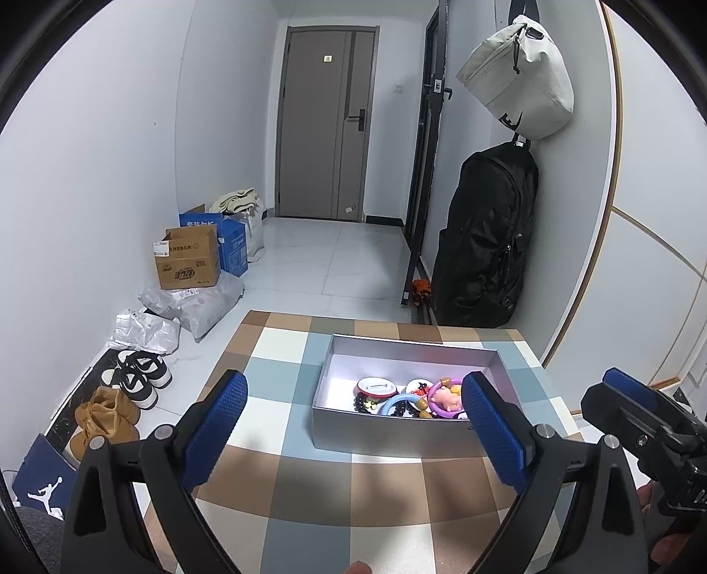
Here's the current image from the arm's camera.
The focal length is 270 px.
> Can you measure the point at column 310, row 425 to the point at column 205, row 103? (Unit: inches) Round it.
64 in
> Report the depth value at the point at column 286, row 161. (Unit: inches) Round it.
89 in
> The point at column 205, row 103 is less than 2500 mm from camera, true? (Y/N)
Y
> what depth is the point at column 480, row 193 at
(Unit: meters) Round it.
0.49 m
